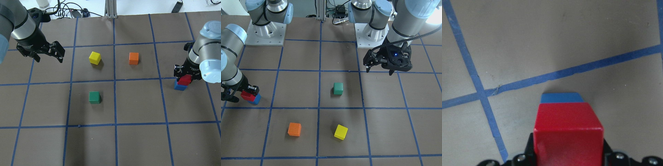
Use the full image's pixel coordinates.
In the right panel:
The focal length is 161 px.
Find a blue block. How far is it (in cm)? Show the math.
Pixel: (561, 97)
Endpoints: (540, 98), (581, 97)
Apparent span = √((581 - 540)² + (98 - 97)²) = 41 px
True span ≈ 4.9 cm
Depth = focal length × true span / apparent span = 161 × 4.9 / 41 = 19.2 cm
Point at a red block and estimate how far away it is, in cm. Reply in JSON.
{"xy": [568, 134], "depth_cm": 11.5}
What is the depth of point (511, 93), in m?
0.208
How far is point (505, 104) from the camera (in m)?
0.211
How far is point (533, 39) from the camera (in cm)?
19.3
